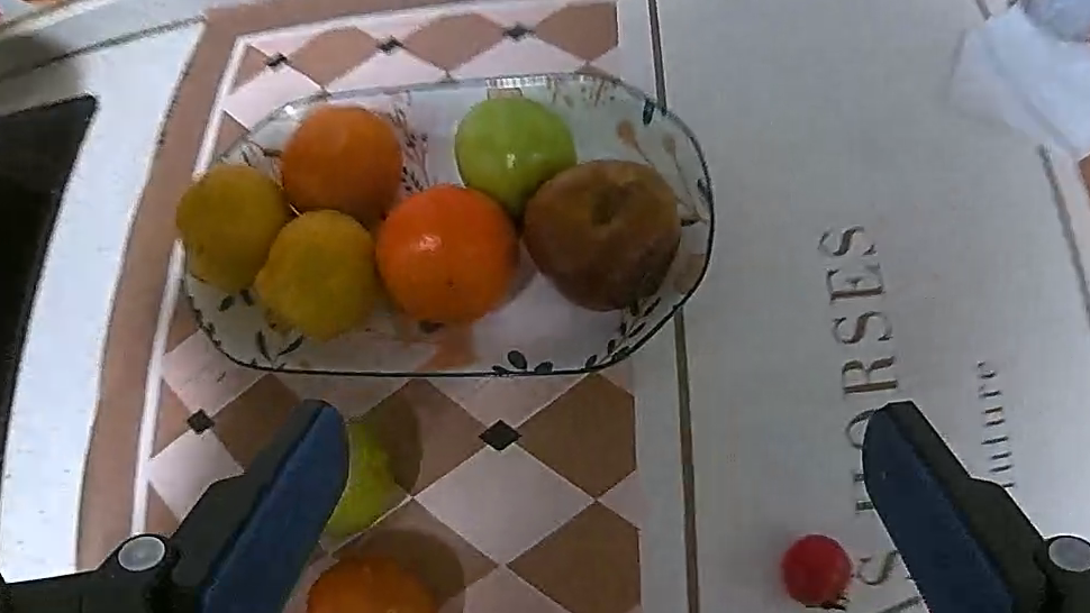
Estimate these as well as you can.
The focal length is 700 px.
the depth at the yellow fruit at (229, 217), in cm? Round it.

29

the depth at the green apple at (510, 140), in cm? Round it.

31

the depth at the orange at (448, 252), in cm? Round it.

28

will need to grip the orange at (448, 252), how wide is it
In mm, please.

61

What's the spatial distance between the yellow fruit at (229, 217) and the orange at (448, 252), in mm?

111

